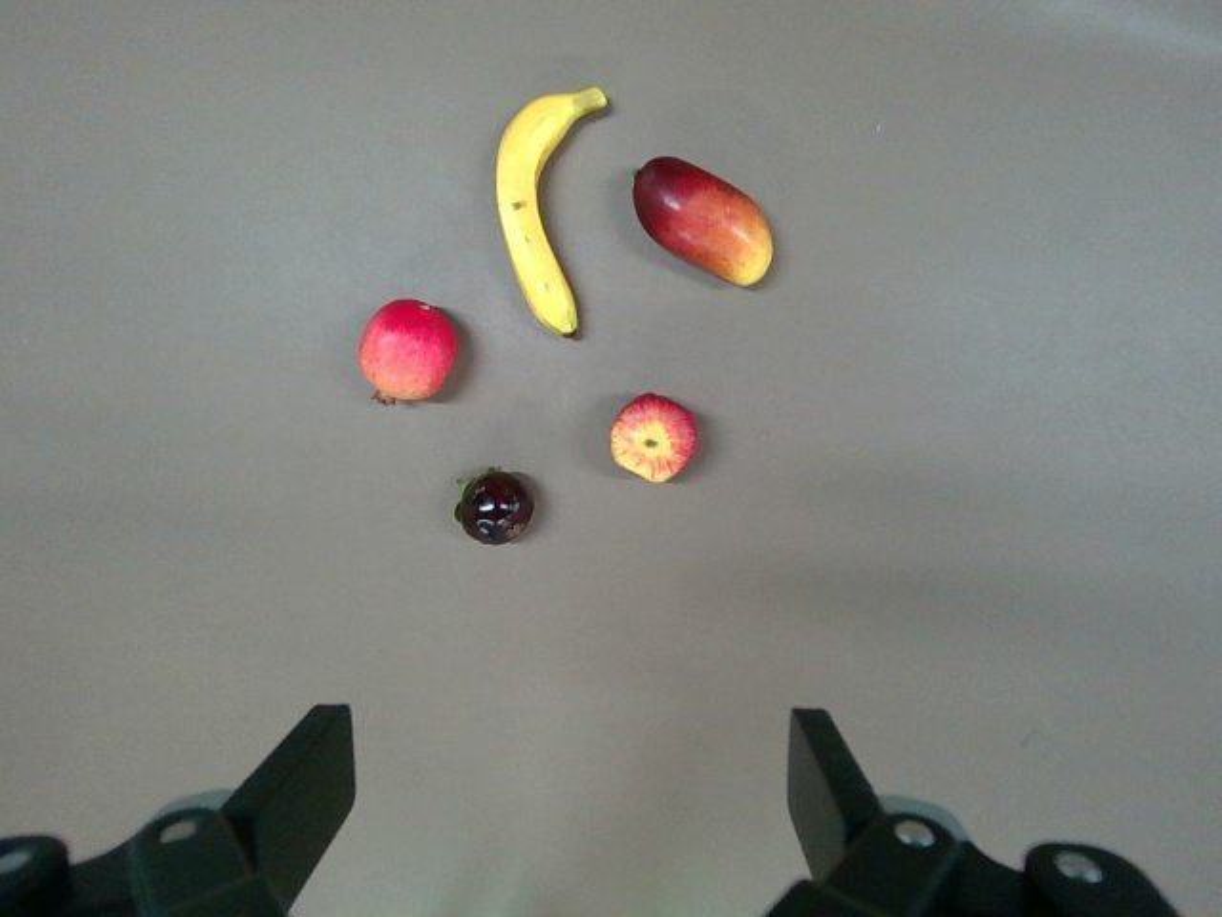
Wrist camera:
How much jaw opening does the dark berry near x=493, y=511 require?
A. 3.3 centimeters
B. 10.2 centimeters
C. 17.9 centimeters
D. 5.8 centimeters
D. 5.8 centimeters
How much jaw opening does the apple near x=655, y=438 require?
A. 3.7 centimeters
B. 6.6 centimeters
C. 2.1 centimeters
B. 6.6 centimeters
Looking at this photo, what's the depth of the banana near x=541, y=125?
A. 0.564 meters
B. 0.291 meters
A. 0.564 meters
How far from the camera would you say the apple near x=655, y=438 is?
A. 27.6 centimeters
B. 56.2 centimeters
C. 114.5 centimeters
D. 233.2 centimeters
B. 56.2 centimeters
